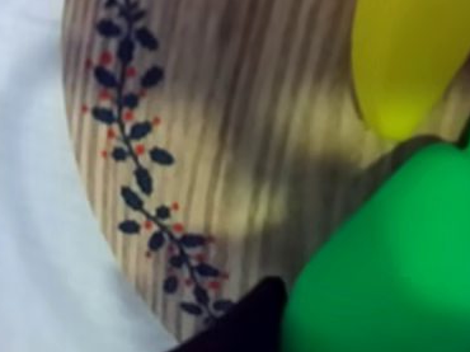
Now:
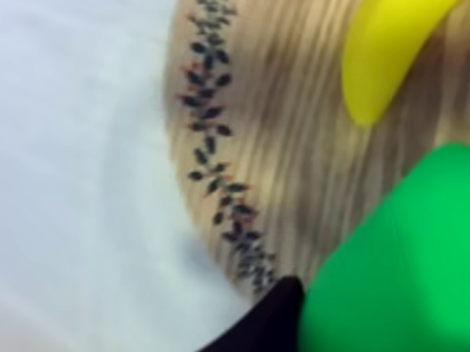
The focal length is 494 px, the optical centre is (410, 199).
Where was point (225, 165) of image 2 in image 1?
[170, 209]
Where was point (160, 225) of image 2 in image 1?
[97, 286]
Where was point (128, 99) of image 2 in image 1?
[26, 114]
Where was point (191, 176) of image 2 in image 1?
[122, 226]
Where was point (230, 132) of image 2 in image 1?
[172, 159]
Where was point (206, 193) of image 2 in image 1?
[148, 250]
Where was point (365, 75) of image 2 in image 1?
[398, 58]
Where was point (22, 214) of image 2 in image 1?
out of view
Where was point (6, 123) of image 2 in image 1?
out of view
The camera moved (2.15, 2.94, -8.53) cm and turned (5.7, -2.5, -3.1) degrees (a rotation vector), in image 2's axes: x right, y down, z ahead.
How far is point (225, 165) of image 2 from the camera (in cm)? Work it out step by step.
Same point in image 1: (170, 209)
Lens distortion: too large to triangulate
Depth: about 22.6 cm
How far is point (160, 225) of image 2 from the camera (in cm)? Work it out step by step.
Same point in image 1: (97, 286)
Lens distortion: too large to triangulate
Depth: about 24.9 cm
